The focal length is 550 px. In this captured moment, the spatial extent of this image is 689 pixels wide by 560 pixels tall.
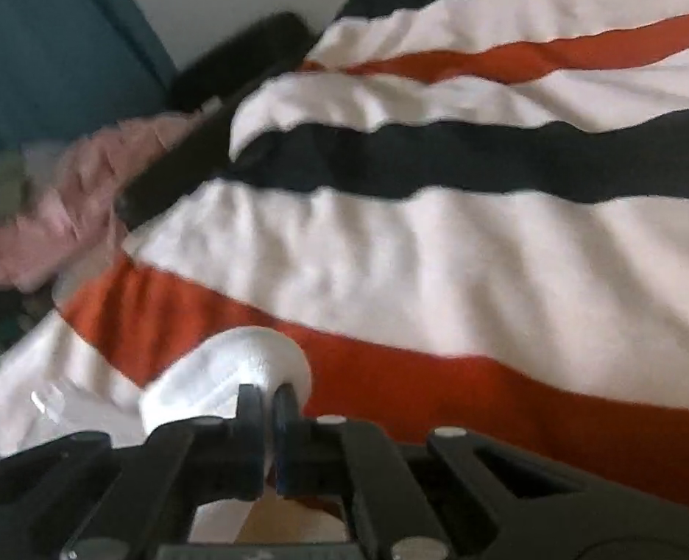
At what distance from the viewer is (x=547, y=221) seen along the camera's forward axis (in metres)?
0.27

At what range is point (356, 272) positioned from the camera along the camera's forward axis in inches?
12.81

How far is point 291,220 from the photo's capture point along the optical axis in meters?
0.41

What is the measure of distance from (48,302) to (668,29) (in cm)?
109.3

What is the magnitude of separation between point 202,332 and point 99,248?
754 millimetres

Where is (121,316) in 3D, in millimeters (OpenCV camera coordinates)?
(-172, 29, 401)

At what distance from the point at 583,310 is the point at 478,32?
0.45m

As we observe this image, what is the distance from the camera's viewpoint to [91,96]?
5.025 feet

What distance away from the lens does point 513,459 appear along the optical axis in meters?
0.08

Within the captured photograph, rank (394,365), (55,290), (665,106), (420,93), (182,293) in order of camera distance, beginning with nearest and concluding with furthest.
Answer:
(394,365) < (665,106) < (182,293) < (420,93) < (55,290)

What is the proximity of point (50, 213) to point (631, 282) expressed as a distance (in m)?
1.12

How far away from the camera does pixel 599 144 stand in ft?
0.98

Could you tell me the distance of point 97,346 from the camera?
385 mm

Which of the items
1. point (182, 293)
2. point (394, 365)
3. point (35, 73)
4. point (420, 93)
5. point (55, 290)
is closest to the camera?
point (394, 365)

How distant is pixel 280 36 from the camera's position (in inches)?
53.53

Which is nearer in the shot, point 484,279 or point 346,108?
point 484,279

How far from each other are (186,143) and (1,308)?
0.51 meters

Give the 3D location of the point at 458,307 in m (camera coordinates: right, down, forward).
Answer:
(0.054, 0.013, 0.254)

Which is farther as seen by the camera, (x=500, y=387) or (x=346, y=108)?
(x=346, y=108)

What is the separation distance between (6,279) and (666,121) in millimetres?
1119

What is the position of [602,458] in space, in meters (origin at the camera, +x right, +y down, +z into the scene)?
(0.087, 0.059, 0.162)

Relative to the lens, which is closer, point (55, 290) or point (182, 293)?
point (182, 293)

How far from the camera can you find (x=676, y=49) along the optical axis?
34.0cm
